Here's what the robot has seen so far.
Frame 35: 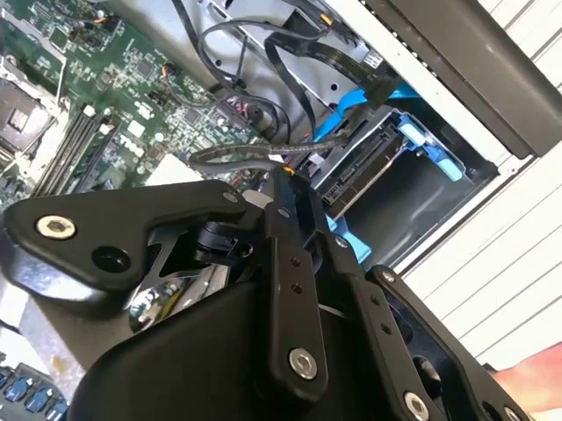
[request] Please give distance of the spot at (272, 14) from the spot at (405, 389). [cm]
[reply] 23.4
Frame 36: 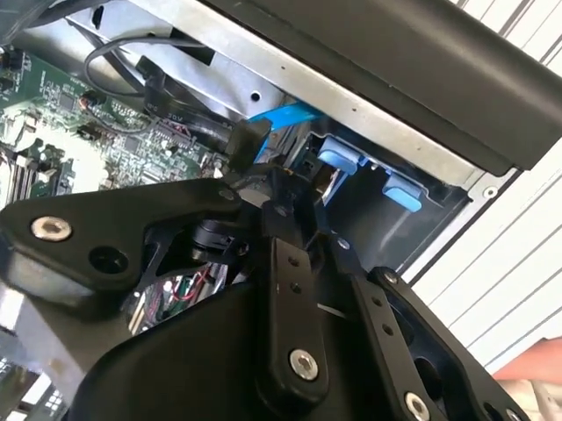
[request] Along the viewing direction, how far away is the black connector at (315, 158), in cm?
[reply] 15.0
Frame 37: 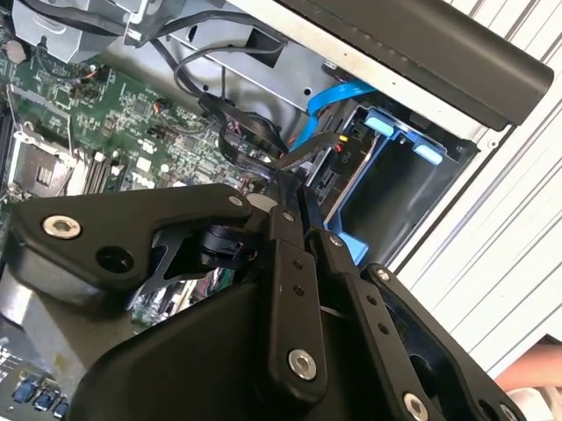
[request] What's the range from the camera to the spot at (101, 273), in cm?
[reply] 6.5
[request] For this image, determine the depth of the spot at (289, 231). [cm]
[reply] 11.7
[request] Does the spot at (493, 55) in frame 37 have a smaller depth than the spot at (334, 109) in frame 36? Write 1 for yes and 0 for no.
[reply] 0
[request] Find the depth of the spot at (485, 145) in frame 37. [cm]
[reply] 18.1
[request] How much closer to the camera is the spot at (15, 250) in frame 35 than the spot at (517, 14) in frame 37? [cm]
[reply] 22.3
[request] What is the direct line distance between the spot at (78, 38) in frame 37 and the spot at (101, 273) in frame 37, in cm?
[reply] 25.8
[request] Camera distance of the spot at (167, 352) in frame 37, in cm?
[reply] 6.3
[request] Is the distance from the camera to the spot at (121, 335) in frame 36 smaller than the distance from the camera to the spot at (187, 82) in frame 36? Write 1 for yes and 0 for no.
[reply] 1
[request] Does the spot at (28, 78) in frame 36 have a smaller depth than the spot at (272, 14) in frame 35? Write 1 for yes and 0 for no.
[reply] 0
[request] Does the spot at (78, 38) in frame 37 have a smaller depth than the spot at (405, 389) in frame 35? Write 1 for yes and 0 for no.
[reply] 0
